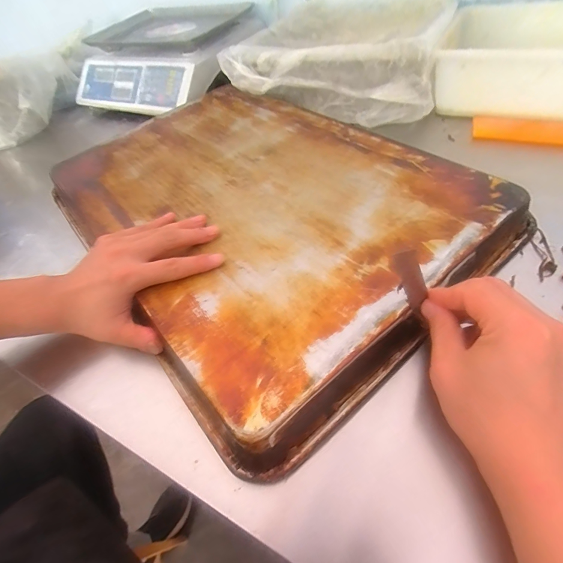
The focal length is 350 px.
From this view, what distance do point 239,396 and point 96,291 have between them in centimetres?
18.2

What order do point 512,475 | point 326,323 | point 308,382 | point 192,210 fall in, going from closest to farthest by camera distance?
point 512,475
point 308,382
point 326,323
point 192,210

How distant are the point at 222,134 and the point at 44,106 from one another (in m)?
0.593

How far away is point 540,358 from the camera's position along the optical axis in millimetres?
198

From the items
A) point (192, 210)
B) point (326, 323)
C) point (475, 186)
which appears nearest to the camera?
point (326, 323)

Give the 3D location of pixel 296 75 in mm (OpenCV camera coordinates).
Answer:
(24, -329, 555)

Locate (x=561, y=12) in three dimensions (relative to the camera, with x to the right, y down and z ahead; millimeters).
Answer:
(449, -431, 558)

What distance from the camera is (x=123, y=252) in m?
0.342

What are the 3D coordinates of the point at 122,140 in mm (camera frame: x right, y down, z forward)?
(-267, -238, 585)

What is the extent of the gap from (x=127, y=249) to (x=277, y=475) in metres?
0.247

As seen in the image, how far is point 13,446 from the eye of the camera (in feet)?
1.965

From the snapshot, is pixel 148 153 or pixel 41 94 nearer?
pixel 148 153

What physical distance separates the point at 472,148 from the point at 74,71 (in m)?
0.966

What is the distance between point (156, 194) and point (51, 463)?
47.4 centimetres

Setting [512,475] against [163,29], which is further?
[163,29]

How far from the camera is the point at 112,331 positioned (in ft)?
1.111

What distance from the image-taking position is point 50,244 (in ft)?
2.990

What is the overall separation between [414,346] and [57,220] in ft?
2.991

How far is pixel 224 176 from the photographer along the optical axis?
0.463 meters

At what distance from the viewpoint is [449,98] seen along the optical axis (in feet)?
1.736

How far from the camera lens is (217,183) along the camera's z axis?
45.7cm

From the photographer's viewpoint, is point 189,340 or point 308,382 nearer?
point 308,382

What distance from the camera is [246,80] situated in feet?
1.928
